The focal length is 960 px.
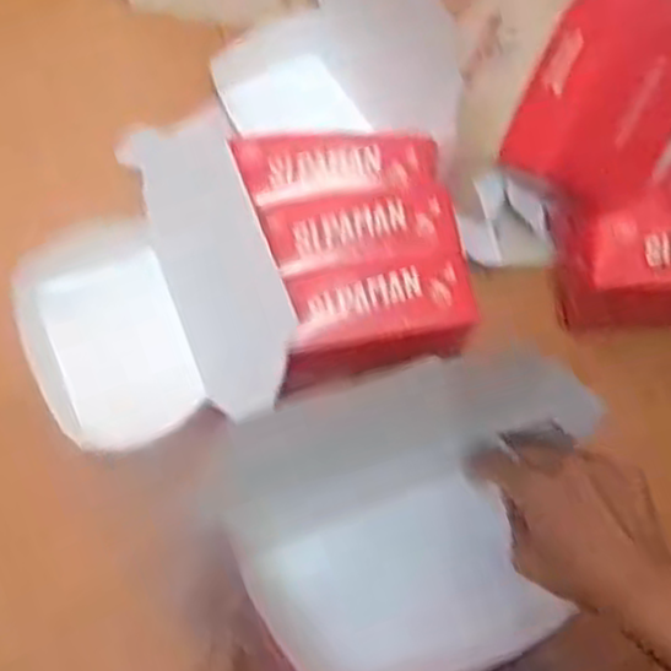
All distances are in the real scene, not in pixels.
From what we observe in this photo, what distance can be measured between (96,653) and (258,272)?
1.126ft

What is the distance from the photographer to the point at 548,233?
2.832 feet

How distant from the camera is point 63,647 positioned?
79.1 centimetres

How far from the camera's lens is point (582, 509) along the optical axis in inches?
21.16

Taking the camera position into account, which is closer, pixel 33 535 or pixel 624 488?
pixel 624 488

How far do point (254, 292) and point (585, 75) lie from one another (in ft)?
1.06

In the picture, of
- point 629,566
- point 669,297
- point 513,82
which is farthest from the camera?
point 513,82

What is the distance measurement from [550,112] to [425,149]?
10.7 cm

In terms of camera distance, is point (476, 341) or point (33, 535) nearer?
point (33, 535)

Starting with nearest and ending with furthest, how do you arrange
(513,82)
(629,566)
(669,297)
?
(629,566) → (669,297) → (513,82)

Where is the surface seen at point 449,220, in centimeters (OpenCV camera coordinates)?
(9.3, -9.3, 77.6)

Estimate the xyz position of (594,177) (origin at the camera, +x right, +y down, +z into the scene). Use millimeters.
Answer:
(209, -127, 767)

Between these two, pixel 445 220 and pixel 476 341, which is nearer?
pixel 445 220

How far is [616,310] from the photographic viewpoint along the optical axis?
31.16 inches

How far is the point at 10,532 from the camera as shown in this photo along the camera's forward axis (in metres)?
0.79

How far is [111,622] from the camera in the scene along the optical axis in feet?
2.61

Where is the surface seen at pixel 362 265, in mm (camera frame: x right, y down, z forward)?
(22, -55, 757)

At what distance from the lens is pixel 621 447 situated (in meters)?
0.90

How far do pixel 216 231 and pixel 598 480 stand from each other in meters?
0.41

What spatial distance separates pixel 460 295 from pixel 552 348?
0.18 m

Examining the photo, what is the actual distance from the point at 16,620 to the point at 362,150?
1.559 feet

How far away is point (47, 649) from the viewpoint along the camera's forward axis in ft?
2.58

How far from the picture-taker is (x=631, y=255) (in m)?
0.77
